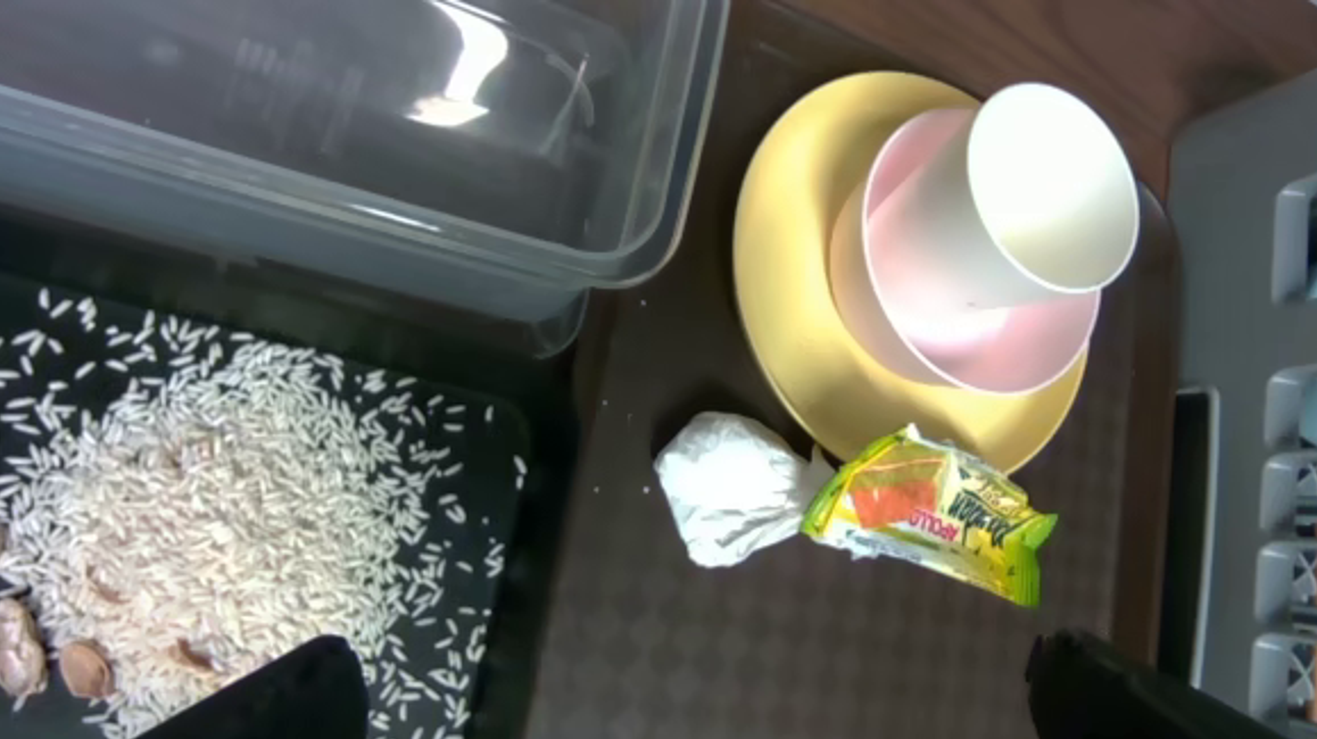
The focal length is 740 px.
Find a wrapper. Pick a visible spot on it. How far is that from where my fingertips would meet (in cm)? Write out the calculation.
Where the fingertips would meet: at (685, 672), depth ≈ 9.5 cm
Wrapper: at (933, 512), depth ≈ 29.5 cm
Ahead = object depth - fingertip depth = 29.5 - 9.5 = 20.0 cm
Right of the fingertips ≈ 9.7 cm
Down from the fingertips ≈ 0.7 cm
Total distance = sqrt(ahead^2 + right^2 + down^2) = sqrt(20.0^2 + 9.7^2 + 0.7^2) = 22.2 cm
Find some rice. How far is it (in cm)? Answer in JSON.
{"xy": [210, 524], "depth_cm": 22.9}
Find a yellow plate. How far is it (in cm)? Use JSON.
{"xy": [801, 342], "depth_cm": 31.1}
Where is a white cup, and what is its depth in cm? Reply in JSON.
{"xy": [1052, 185], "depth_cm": 27.1}
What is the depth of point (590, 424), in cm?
27.7
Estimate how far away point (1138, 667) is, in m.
0.080
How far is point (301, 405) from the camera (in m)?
0.245
